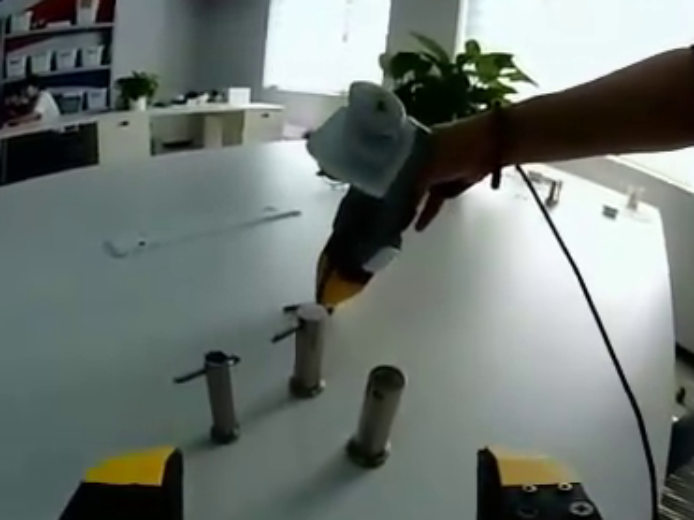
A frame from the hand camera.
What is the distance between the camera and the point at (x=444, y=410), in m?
0.267

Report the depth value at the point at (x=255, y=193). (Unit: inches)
27.7

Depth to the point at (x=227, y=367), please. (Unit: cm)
19.8

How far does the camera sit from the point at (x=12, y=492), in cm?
13.6

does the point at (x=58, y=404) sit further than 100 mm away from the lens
yes

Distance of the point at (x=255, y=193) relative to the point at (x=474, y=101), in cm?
49.7

